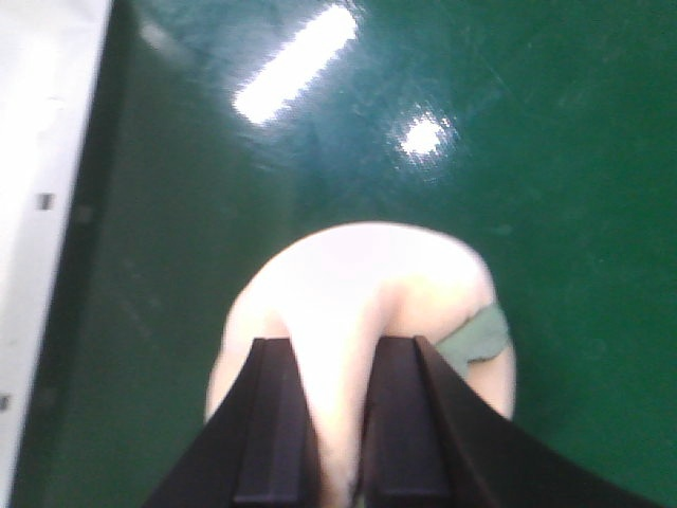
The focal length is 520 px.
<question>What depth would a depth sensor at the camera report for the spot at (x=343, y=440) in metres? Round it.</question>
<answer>Somewhere near 0.09 m.</answer>
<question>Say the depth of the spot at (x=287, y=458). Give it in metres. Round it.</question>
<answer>I'd estimate 0.08 m.</answer>
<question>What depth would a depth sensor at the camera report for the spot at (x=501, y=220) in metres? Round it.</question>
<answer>Close to 0.21 m.</answer>
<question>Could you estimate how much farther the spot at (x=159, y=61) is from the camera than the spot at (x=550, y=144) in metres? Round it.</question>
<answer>About 0.04 m.</answer>
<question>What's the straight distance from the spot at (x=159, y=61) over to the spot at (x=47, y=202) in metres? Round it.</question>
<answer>~0.08 m</answer>
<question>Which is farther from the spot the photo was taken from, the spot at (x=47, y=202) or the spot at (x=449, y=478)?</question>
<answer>The spot at (x=47, y=202), by depth.</answer>
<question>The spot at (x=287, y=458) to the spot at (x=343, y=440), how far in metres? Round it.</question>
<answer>They're about 0.02 m apart.</answer>
